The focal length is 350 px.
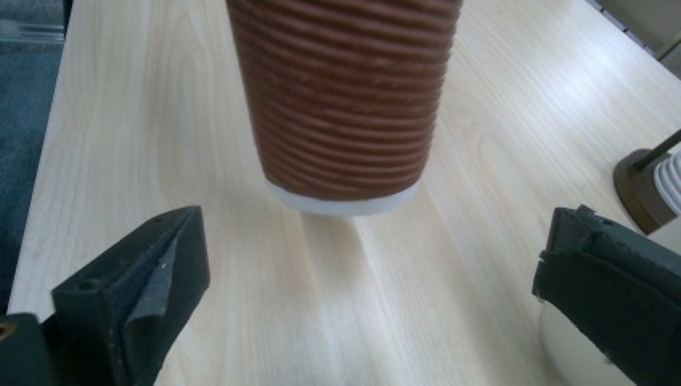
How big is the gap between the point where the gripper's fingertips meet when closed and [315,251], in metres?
0.06

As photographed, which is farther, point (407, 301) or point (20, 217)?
point (20, 217)

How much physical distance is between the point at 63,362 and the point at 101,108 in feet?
0.56

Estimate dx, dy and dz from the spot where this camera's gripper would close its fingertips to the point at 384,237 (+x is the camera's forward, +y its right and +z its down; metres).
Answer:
(0.067, 0.014, 0.014)

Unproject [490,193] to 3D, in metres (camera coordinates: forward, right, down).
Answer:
(0.216, 0.094, 0.000)

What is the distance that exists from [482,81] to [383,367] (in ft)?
0.79

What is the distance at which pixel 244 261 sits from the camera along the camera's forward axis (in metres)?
0.15

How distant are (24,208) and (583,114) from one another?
0.41 meters

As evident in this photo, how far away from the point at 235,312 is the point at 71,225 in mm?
78

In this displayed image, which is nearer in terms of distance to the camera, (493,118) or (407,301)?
(407,301)

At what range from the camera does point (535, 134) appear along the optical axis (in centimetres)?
26.5

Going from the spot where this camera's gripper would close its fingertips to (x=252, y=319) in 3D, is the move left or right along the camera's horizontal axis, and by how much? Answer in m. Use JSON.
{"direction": "left", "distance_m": 0.044}

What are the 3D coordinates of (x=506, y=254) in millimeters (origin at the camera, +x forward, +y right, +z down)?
(192, 93, 33)

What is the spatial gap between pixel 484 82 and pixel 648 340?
0.864 ft

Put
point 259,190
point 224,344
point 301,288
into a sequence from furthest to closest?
point 259,190 > point 301,288 > point 224,344

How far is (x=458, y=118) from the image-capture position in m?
0.25

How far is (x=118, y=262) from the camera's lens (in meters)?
0.06

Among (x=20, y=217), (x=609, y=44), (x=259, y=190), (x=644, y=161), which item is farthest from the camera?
(x=609, y=44)

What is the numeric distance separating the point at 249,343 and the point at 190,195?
0.244ft

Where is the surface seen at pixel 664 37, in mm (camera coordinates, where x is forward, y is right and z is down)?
(1315, 1230, -592)

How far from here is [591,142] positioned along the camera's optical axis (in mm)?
277

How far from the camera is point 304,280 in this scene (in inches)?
6.13

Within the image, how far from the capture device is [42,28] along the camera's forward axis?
1.06 metres

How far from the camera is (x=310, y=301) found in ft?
0.50

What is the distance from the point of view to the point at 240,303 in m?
0.14

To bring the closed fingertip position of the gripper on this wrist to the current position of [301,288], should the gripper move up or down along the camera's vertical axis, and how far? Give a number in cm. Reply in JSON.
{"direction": "down", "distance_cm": 3.3}

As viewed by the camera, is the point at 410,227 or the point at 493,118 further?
the point at 493,118
